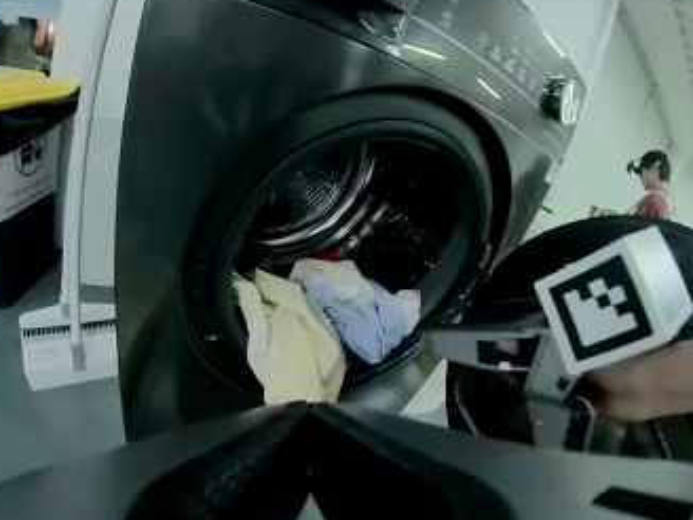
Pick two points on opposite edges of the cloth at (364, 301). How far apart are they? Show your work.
True size: about 17.5 cm
Edges: (324, 261), (402, 339)
Apparent size = sqrt((402 - 324)^2 + (339 - 261)^2) = 110 px
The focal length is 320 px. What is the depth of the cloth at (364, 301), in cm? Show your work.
Depth = focal length * true size / apparent size = 320 * 17.5 / 110 = 50.9 cm
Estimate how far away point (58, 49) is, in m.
0.647
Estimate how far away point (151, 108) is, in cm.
22.5
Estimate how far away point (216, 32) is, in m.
0.208
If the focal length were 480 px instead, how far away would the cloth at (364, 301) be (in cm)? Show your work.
Depth = focal length * true size / apparent size = 480 * 17.5 / 110 = 76.4 cm
